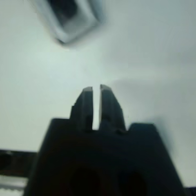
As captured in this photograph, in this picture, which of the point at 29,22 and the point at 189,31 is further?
the point at 29,22

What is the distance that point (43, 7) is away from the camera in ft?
0.372

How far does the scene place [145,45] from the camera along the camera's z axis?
12.9 cm

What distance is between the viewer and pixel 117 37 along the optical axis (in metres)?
0.131

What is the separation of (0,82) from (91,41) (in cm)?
16.1

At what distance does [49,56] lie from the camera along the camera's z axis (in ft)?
0.508

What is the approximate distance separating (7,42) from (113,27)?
0.142 metres

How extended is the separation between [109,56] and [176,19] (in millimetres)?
72

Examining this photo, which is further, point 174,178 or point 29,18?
point 29,18

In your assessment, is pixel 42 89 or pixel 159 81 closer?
pixel 159 81

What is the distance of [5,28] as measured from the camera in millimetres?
151

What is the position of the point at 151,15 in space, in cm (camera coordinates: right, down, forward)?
(5.2, -8.1, 11.9)

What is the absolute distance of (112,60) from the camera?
5.54 inches

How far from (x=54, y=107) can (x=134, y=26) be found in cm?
14.8

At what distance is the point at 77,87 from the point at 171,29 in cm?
12.2

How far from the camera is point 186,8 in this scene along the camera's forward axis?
112 millimetres

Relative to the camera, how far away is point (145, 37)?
0.413ft

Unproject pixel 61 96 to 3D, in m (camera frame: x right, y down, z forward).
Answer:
(-0.053, -0.001, 0.174)

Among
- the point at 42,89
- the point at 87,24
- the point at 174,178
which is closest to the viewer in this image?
the point at 174,178

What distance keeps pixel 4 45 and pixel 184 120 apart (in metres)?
0.253

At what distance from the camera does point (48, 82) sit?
170 millimetres

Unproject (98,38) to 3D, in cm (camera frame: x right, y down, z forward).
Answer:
(0.0, -6.7, 13.5)

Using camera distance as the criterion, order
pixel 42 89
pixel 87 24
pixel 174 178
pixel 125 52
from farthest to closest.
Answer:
1. pixel 42 89
2. pixel 125 52
3. pixel 87 24
4. pixel 174 178
